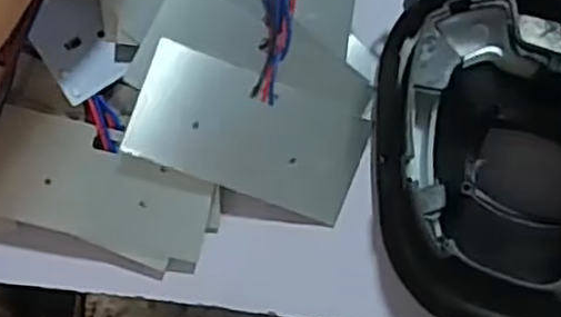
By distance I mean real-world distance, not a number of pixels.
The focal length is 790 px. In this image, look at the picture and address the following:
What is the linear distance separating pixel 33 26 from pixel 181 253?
0.12m

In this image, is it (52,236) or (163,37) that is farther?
(52,236)

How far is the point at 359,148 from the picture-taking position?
1.151 feet

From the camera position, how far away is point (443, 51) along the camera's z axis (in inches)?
12.39

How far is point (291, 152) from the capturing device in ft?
1.12

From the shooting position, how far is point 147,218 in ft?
1.16

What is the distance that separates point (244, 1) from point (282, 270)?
120 mm

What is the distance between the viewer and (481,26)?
0.33m

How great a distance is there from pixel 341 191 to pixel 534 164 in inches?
3.28

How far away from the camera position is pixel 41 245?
37.0 centimetres

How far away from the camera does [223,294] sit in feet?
1.18

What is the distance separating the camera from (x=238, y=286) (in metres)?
0.36

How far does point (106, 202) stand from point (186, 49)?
79 millimetres

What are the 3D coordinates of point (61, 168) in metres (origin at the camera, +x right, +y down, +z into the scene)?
(-0.097, 0.004, 0.353)

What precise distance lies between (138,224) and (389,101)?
0.405ft

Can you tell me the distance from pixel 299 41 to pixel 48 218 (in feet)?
0.46

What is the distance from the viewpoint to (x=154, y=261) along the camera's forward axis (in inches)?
14.04

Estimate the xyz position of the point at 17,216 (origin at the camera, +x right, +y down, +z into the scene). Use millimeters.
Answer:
(-120, 26, 364)

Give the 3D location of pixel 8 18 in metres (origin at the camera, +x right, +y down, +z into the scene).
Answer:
(-0.097, -0.050, 0.285)
